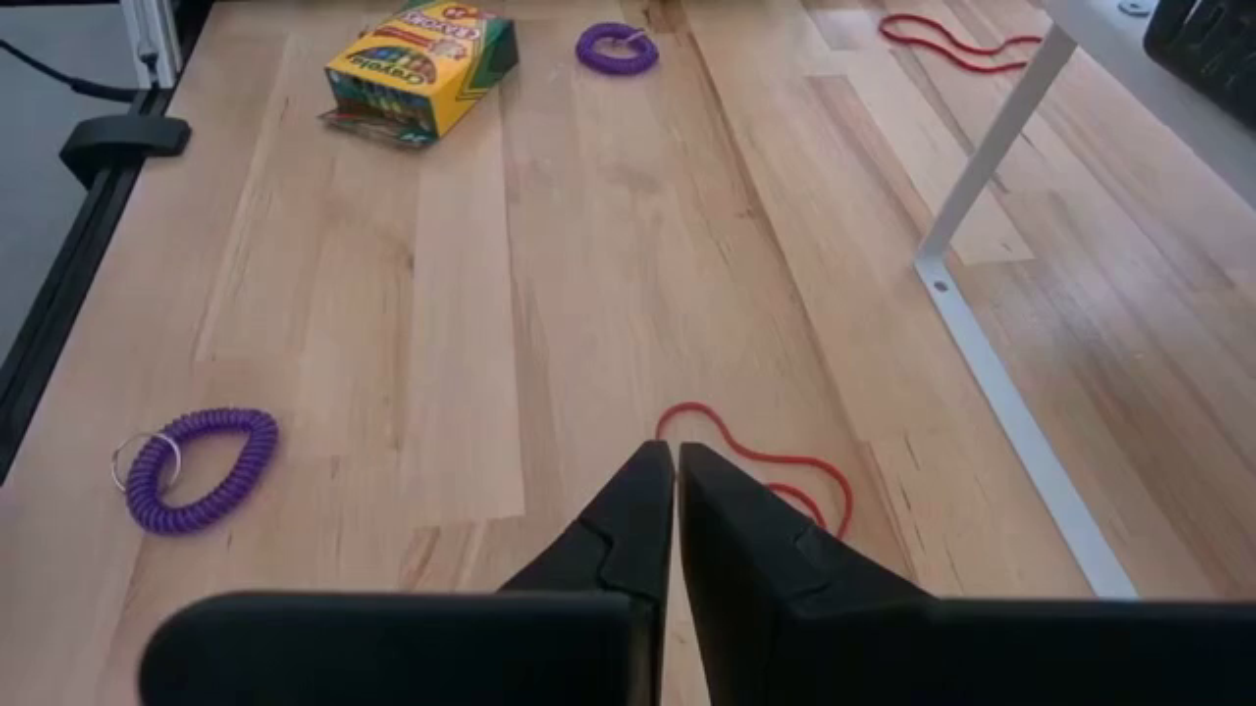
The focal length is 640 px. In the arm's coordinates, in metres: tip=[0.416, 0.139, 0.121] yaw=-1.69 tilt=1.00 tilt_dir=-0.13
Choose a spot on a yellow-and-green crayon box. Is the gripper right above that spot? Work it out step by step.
Yellow-and-green crayon box: pixel (418, 67)
Going straight down, the gripper lands at: (648, 647)
Error right in the picture ~ -0.127 m
Error up in the picture ~ 0.301 m
Picture right, in the arm's axes = (cos(yaw), sin(yaw)) = (cos(-1.69), sin(-1.69)) = (-0.119, -0.993)
Picture up, in the arm's axes = (-sin(yaw), cos(yaw)) = (0.993, -0.119)
Move = error right * picture right + error up * picture up = -0.127 * (-0.119, -0.993) + 0.301 * (0.993, -0.119) = (0.314, 0.090) m
Target = tip + move = (0.416, 0.139) + (0.314, 0.090) = (0.730, 0.229) m
Distance to move = sqrt(0.314**2 + 0.090**2) = 0.327 m
Lined up (within 0.02 m)? 0.327 >= 0.02, so no
